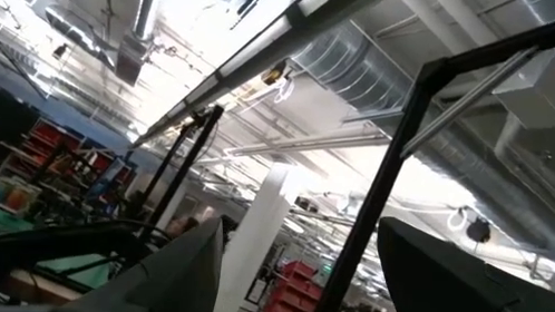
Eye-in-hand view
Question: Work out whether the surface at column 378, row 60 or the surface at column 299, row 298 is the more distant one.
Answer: surface at column 299, row 298

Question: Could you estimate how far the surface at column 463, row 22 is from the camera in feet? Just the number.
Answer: 6.1

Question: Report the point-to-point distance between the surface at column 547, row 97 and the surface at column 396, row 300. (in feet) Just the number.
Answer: 6.4

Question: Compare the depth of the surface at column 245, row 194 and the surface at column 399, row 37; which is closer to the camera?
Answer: surface at column 399, row 37

